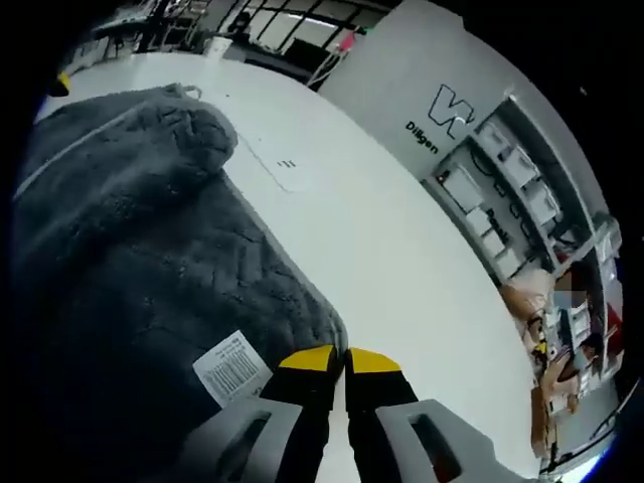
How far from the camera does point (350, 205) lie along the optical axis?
25.4 centimetres

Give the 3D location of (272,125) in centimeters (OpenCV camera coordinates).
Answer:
(-9.4, -18.9, 27.1)

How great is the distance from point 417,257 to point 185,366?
0.950 ft

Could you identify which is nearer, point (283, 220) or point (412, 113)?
point (283, 220)

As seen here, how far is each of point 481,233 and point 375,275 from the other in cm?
190.4

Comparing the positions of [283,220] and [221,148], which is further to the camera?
[283,220]

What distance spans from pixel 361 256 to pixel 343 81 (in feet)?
8.783

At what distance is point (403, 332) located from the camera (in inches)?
6.91

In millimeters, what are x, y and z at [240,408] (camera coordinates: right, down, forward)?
(-32, 54, 53)

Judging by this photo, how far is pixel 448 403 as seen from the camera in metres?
0.152

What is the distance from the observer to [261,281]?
0.379 feet

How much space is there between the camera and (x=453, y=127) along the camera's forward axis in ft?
5.693

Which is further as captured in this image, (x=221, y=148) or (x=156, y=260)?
(x=221, y=148)

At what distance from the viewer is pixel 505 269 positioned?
1.635 m

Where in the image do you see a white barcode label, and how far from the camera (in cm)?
(234, 367), 7.6 cm

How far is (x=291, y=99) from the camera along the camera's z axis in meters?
0.444

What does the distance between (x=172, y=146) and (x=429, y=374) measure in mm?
273

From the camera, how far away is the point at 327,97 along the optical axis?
212.5 cm
